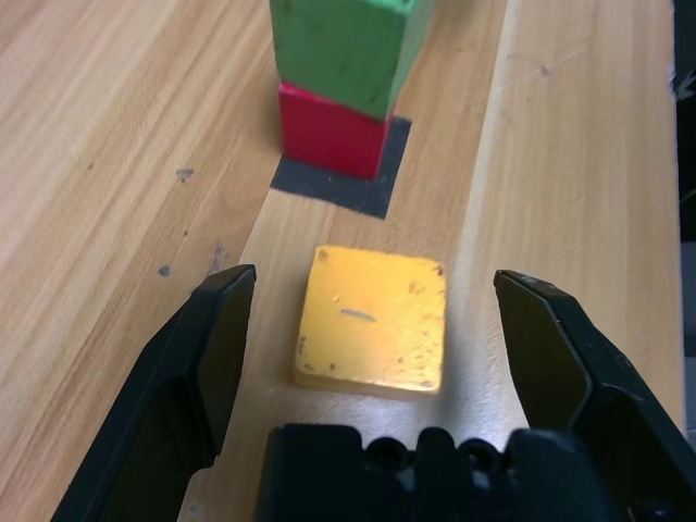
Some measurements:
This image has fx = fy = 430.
The point at 247,378 is how far from the camera (inches)? 5.7 inches
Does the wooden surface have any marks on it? Yes, a few dark marks.
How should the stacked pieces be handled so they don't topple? Lift the top one off first, gently.
please estimate depth for the point at 258,375
I need it in inches. 5.7 inches
Given the yellow block located at 373,331 and the point at 13,399, return the one farther from the camera. the point at 13,399
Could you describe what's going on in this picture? A black gripper is open over a wooden surface, with a scuffed yellow block sitting between its jaws. Beyond it, a green block rests on a red one, which stands on a dark square patch.
From this vantage point, how far off is the point at 330,268 (inches)? 4.8 inches
